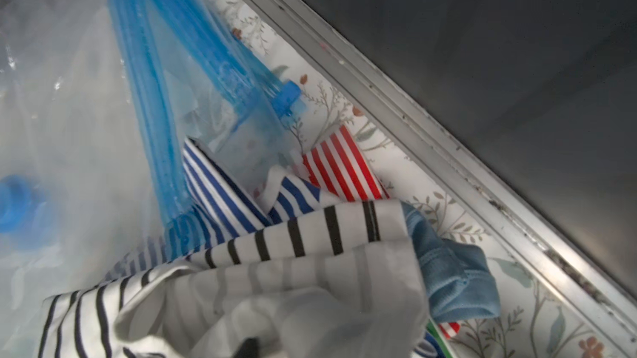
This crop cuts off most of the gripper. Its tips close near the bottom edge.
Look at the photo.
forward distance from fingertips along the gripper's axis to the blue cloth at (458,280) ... 0.06 metres
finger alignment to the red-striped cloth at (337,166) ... right 0.02 metres, up 0.01 metres
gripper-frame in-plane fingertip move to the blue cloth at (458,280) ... right 0.08 metres, down 0.02 metres
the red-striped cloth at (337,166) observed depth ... 0.22 metres
